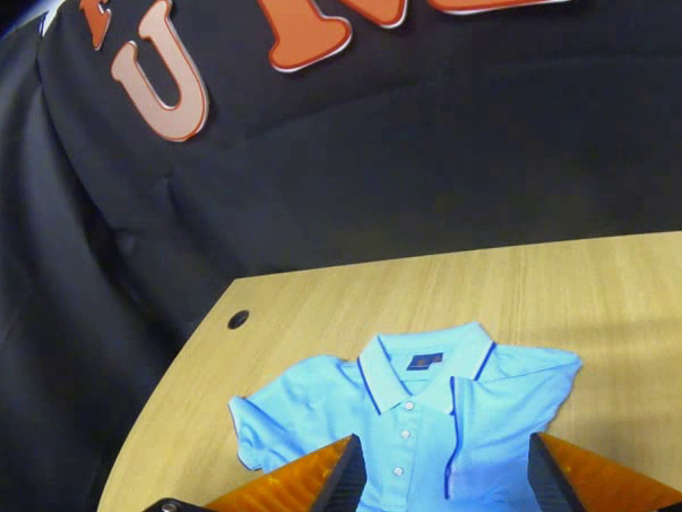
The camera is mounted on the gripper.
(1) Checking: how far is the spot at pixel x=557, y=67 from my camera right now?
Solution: 26.9 centimetres
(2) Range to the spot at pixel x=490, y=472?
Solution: 23.5 centimetres
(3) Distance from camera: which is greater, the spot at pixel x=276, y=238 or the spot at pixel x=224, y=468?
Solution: the spot at pixel x=276, y=238
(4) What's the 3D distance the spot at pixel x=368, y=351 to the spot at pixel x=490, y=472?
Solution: 23.2 centimetres
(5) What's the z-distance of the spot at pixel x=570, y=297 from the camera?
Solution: 36.5 centimetres
